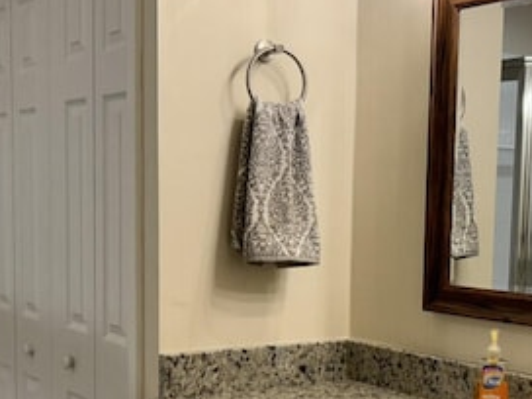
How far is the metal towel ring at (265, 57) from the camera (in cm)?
205.3
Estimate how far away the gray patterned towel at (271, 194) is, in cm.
202.0
